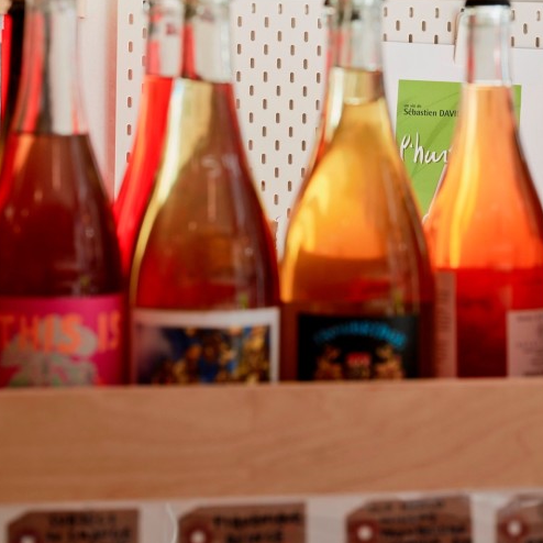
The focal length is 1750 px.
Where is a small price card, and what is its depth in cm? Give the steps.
Pixel: (244, 538)
Edge pixels: (179, 541), (305, 534)
Apparent span = sqrt((305 - 179)**2 + (541 - 534)**2) = 126 px
Physical span ~ 7.5 cm
Distance = focal length * physical span / apparent span = 1750 * 7.5 / 126 = 104.2 cm
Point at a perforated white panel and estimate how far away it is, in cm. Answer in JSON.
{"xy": [300, 85], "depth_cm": 248.5}
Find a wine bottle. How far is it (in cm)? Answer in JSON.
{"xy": [50, 221], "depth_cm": 113.5}
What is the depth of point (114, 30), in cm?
248.3
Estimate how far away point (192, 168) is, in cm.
116.3
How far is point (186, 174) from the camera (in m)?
1.163
